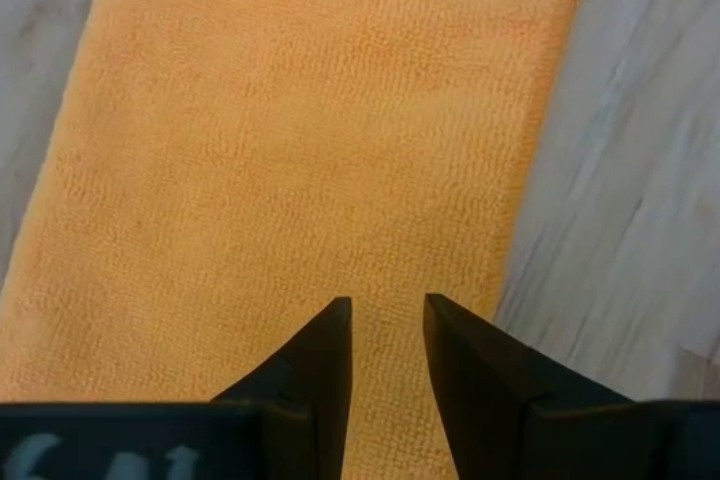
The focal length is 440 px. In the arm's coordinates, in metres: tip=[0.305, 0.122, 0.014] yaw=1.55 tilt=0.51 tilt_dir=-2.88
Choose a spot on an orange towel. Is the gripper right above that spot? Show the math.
Orange towel: at (293, 147)
Going straight down, the gripper lands at: (389, 313)
Offset right in the picture ≈ -0.029 m
Offset up in the picture ≈ 0.051 m
Picture right, in the arm's axes = (cos(yaw), sin(yaw)) = (cos(1.55), sin(1.55)) = (0.021, 1.000)
Picture up, in the arm's axes = (-sin(yaw), cos(yaw)) = (-1.000, 0.021)
Move = offset right × picture right + offset up × picture up = -0.029 × (0.021, 1.000) + 0.051 × (-1.000, 0.021) = (-0.052, -0.028) m
Goal = tip + move = (0.305, 0.122) + (-0.052, -0.028) = (0.253, 0.094) m
Distance to move = √((-0.052)² + (-0.028)²) = 0.059 m
Lined up (within 0.02 m)? 0.059 ≥ 0.02, so no
